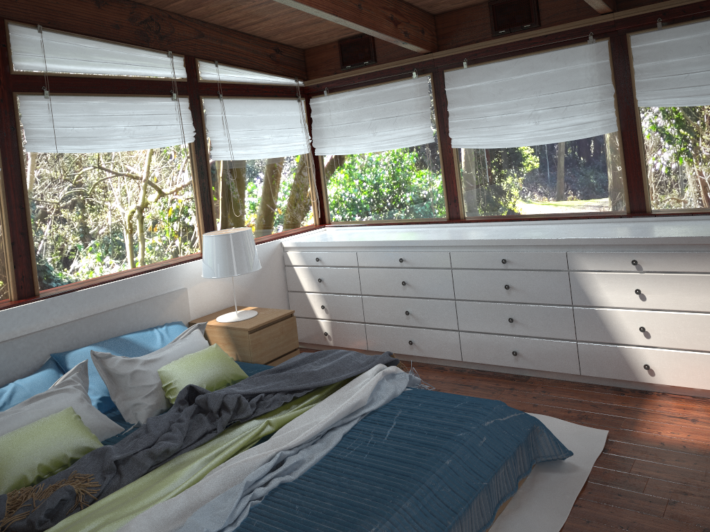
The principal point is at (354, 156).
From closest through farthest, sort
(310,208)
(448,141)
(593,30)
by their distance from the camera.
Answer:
(593,30) → (448,141) → (310,208)

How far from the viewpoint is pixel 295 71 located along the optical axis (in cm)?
559

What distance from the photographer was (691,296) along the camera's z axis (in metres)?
3.23

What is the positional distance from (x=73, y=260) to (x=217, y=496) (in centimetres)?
204

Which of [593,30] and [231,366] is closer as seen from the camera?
[231,366]

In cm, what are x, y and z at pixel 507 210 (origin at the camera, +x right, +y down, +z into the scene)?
(115, 41, 456)

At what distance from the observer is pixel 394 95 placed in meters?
5.00

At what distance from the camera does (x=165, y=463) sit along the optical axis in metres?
2.43

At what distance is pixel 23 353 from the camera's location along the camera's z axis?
128 inches

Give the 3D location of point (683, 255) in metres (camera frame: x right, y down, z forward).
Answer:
(1.76, 0.53, 3.24)

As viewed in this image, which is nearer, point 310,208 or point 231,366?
point 231,366

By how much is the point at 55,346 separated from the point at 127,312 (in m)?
0.46

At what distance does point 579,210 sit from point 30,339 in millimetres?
3535

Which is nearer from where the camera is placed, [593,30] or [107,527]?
[107,527]

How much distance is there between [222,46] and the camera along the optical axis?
16.1 ft

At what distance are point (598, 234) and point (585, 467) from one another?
136cm

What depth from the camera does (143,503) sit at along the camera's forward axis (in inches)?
83.6

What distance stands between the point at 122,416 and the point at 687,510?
8.59 ft

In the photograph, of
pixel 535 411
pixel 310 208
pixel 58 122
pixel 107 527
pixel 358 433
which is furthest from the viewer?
pixel 310 208

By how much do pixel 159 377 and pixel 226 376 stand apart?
0.35 meters

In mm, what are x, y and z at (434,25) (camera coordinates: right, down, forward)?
(638, -1049, 4863)

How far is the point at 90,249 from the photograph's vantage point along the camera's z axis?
380 cm

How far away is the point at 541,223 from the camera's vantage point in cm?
429
